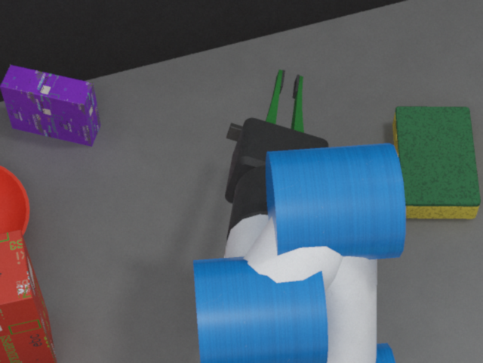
- the surface at x=459, y=65 camera depth: 47.2 inches
- depth at the box seen at x=51, y=105: 43.3 inches
- the surface at x=32, y=359 depth value: 38.4 inches
